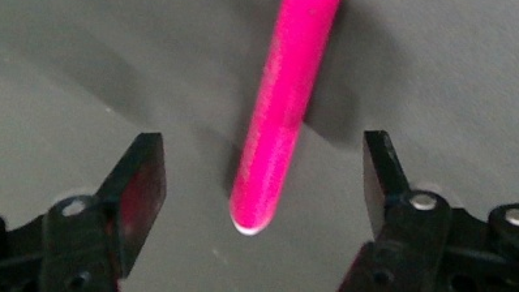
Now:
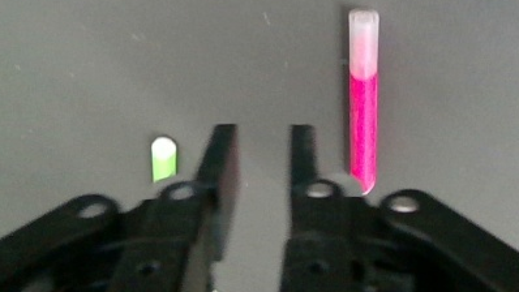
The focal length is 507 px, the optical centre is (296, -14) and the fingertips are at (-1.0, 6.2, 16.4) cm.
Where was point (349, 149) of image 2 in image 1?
[243, 142]
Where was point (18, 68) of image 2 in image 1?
out of view
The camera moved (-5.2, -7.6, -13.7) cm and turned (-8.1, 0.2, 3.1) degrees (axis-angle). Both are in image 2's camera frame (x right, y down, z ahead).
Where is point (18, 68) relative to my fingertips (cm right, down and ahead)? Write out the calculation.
Same point in image 1: out of view, so can't triangulate
Depth by eye ≈ 32.4 cm
Right of the camera = (x - centre x) * depth / focal length = (18 - 296) * 32.4 / 507 = -17.8 cm
Down from the camera = (y - centre y) * depth / focal length = (68 - (-14)) * 32.4 / 507 = 5.2 cm
From the fingertips = (right, down, depth) - fingertips = (-17.8, 5.2, 32.4) - (-1.0, 6.2, 16.4) = (-16.8, -1.0, 16.0) cm
Between the fingers? no
